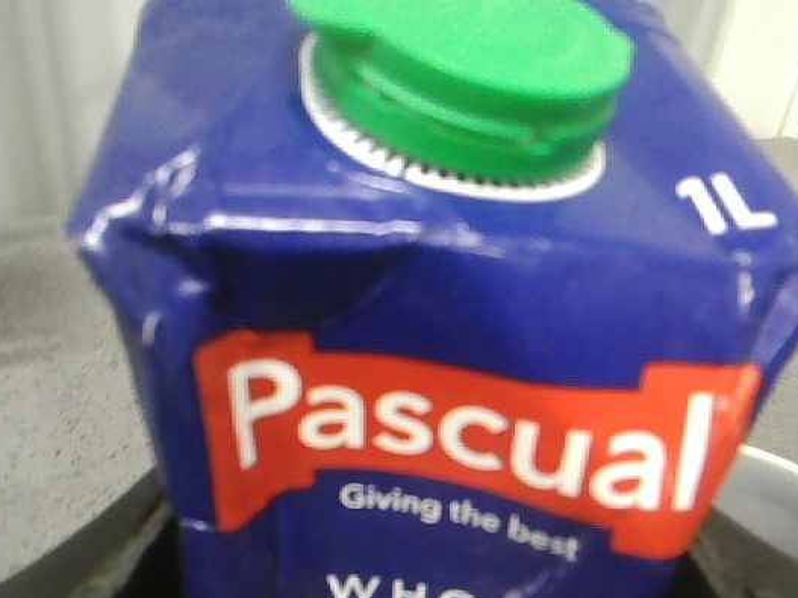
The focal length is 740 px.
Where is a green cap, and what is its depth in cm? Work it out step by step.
Position in the image: (495, 90)
Opposite edges: (326, 90), (617, 90)
Apparent span = 617 − 326 = 291 px
Real span ≈ 2.5 cm
Depth = focal length × real span / apparent span = 740 × 2.5 / 291 = 6.4 cm
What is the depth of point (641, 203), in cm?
6.2
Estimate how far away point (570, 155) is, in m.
0.06
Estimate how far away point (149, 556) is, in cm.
8.3
